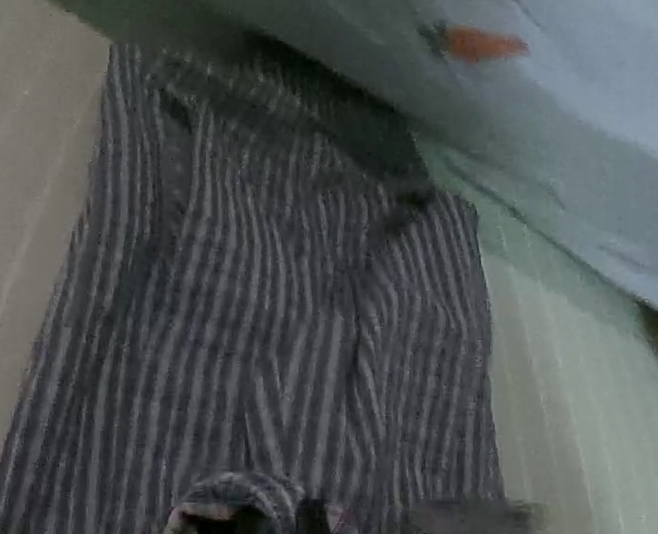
Question: Camera distance of point (x=656, y=77)? (in centimetres) Answer in a sentence.
Answer: Its depth is about 44.9 cm.

Question: Let me know the depth of point (x=589, y=189). (in centimetres) Tell me briefly.
Answer: 56.6 cm.

Question: Where along the depth axis is the dark blue-and-white plaid shirt at (x=269, y=316), counting from the camera? (in centimetres) Answer in a sentence.
Answer: The depth is 33.3 cm.

Question: Is point (x=455, y=358) more remote from the camera than point (x=330, y=465)?
Answer: Yes.

Question: Do you think point (x=588, y=513) or point (x=180, y=319) is closer to the camera? Answer in a sentence.
Answer: Point (x=180, y=319) is the nearer one.

